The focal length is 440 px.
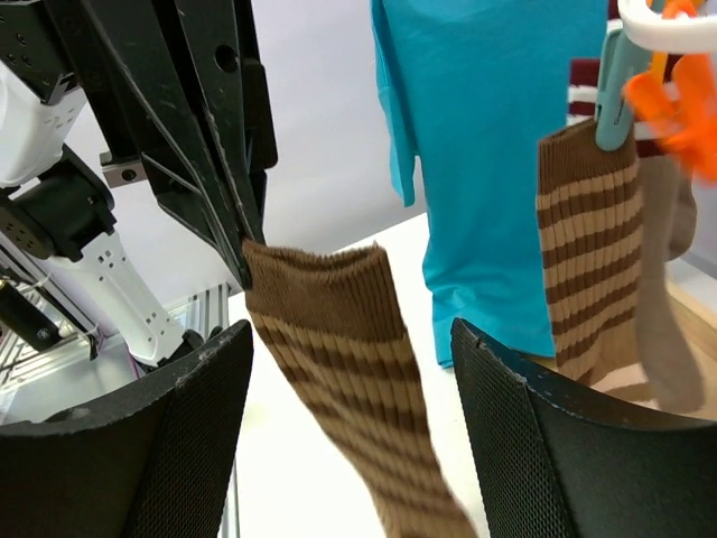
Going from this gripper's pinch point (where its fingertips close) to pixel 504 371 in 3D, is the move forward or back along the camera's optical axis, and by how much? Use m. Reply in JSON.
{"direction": "back", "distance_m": 0.051}

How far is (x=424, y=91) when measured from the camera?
49.1cm

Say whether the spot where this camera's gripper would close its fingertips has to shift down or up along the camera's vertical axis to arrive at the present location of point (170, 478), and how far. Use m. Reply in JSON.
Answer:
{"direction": "down", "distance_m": 0.019}

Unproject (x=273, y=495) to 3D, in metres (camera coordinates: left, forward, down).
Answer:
(0.105, 0.550, 0.286)

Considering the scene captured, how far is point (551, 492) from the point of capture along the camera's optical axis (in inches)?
2.95

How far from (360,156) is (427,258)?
321 mm

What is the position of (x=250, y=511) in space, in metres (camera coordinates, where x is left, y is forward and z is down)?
(0.133, 0.543, 0.302)

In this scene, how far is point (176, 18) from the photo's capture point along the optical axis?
15.1 cm

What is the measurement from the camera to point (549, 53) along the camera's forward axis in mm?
459

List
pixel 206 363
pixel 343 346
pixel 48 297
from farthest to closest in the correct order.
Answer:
pixel 48 297 → pixel 343 346 → pixel 206 363

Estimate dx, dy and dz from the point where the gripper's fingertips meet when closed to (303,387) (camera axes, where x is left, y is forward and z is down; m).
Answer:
(0.018, 0.011, 0.022)

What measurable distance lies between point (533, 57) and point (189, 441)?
50.9 cm

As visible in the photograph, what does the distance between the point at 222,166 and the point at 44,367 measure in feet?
3.347

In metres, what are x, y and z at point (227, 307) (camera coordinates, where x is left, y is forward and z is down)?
(0.262, 0.891, 0.076)

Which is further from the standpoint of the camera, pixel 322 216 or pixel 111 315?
pixel 322 216

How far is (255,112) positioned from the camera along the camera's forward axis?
19.9 cm

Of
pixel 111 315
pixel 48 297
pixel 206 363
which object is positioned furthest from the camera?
pixel 48 297

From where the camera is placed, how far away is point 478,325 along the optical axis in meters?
0.586

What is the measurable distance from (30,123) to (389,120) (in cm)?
33.9

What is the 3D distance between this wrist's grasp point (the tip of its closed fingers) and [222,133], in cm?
8.3

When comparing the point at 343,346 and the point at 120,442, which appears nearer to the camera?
the point at 120,442

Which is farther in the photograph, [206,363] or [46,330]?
[46,330]

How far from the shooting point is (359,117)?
33.03 inches

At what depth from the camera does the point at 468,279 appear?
2.151ft

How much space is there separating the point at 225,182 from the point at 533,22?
431mm

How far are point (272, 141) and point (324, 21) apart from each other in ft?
2.080

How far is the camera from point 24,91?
0.287 meters
